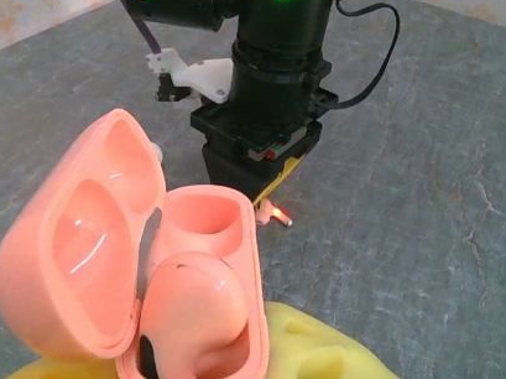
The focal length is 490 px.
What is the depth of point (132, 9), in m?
0.310
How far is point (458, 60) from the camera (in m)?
0.576
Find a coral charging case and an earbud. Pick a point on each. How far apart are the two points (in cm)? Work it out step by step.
Coral charging case: at (89, 315), depth ~ 6.4 cm
Earbud: at (194, 310), depth ~ 6.4 cm
Difference in the image plane ~ 1.4 cm
Depth difference = 6.4 - 6.4 = 0.0 cm
Distance = sqrt(difference in the image plane**2 + depth difference**2) = sqrt(1.4**2 + 0.0**2) = 1.4 cm
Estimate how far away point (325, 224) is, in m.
0.399
